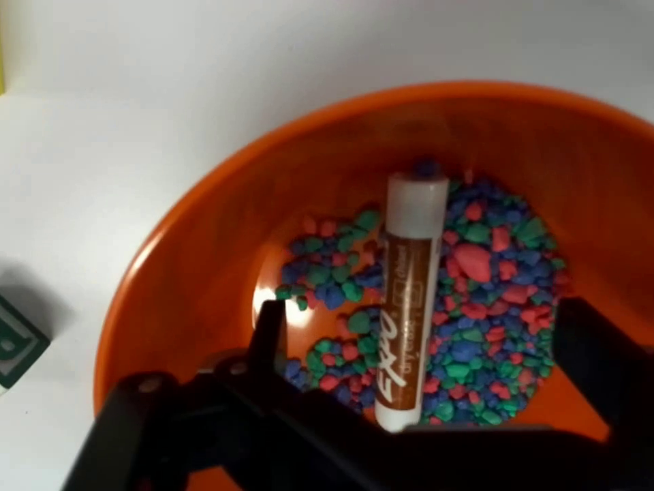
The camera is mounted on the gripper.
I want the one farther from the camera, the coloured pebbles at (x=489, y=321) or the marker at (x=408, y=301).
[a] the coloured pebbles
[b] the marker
[a]
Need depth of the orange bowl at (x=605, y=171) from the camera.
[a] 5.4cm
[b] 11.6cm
[b]
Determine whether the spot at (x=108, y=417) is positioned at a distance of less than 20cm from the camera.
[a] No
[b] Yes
[b]
